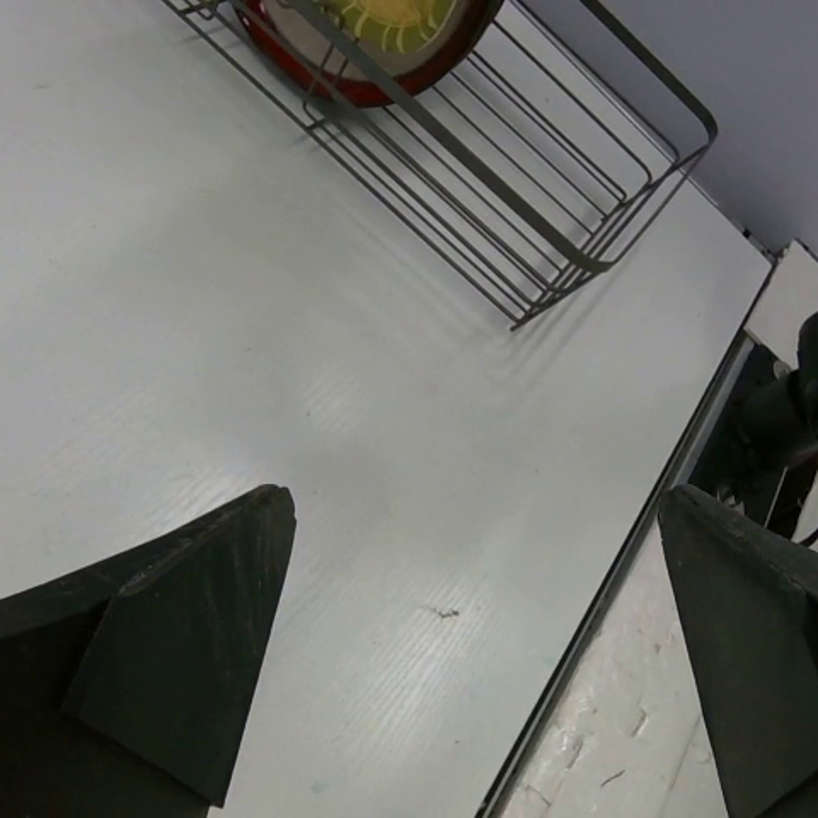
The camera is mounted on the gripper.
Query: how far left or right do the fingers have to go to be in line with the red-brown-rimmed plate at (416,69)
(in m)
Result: Just about 0.052 m left.
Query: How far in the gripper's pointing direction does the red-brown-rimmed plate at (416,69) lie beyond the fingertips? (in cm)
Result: Around 39.7 cm to go.
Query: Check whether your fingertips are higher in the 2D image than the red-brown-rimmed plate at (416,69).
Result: No.
